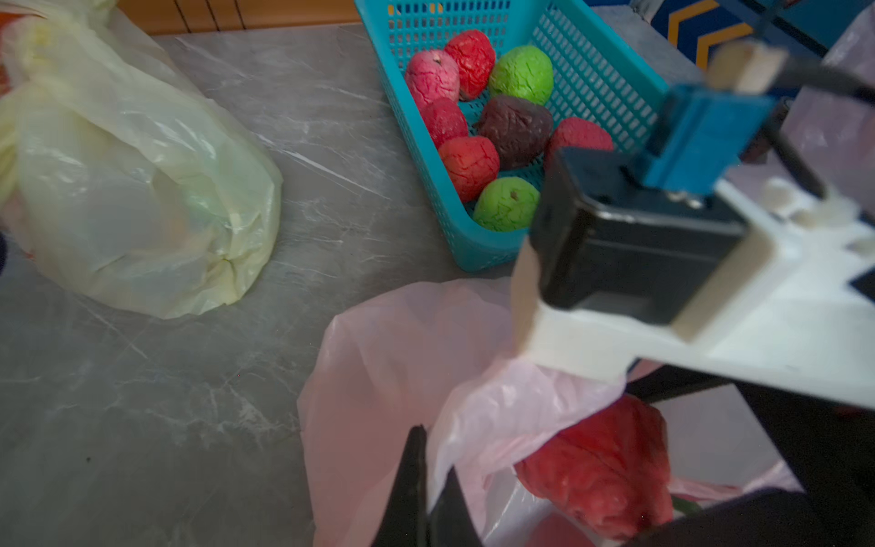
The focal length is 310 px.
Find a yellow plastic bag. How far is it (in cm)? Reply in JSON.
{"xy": [144, 179], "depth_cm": 18.7}
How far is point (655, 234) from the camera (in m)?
0.055
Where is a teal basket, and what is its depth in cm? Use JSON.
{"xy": [609, 90], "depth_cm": 33.8}
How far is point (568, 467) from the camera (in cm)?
11.8
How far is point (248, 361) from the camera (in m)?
0.238
